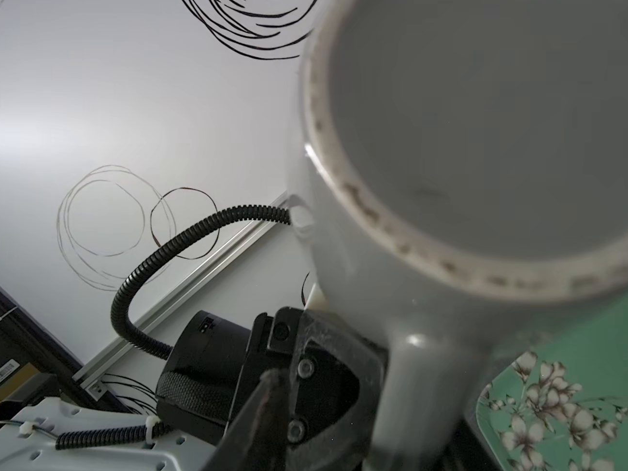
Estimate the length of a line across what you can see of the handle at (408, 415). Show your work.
Real size ≈ 1.5 cm
Edge pixels: (377, 408), (455, 426)
Size in the image = √((455 − 377)² + (426 − 408)²) = 80 px
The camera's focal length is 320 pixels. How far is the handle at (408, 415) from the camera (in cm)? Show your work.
Distance from the camera = focal length × real size ÷ size in the image = 320 × 1.5 ÷ 80 = 6.0 cm
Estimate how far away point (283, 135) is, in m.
0.528
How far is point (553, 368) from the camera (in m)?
0.444
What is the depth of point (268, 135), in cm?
52.8
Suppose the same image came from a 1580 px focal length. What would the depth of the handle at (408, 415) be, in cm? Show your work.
Distance from the camera = focal length × real size ÷ size in the image = 1580 × 1.5 ÷ 80 = 29.6 cm
